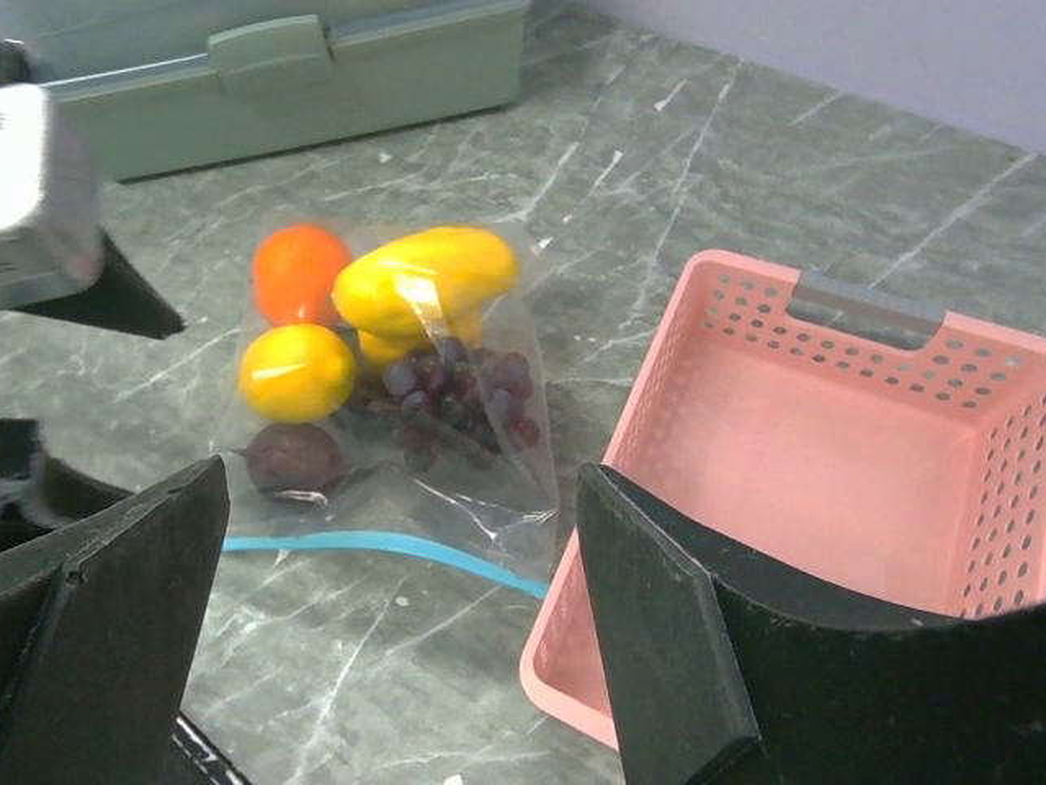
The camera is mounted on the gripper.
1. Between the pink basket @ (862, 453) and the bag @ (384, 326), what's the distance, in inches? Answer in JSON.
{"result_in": 12.5}
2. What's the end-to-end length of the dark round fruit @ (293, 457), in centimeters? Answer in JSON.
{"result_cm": 6.3}
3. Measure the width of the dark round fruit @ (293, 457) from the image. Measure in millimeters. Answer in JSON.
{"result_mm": 41}
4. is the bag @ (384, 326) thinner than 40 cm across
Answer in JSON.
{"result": true}
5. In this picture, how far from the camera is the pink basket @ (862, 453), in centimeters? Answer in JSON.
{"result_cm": 45.3}
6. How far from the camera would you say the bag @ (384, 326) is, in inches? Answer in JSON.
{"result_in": 17.2}
